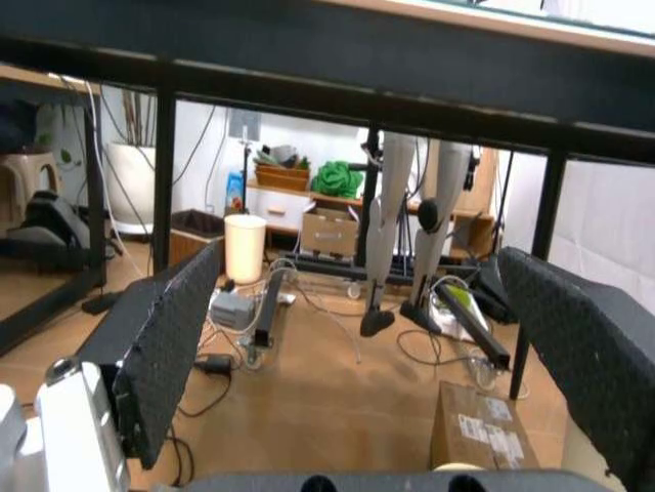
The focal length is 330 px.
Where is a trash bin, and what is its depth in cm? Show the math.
Pixel: (244, 230)
Edges: (226, 249), (263, 249)
Size in pixels = 263 - 226 = 37 px
Physical size: about 21.5 cm
Distance from the camera = focal length * physical size / size in pixels = 330 * 21.5 / 37 = 191.8 cm
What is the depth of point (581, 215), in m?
1.663
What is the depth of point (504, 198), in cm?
228.1
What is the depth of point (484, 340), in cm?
147.7
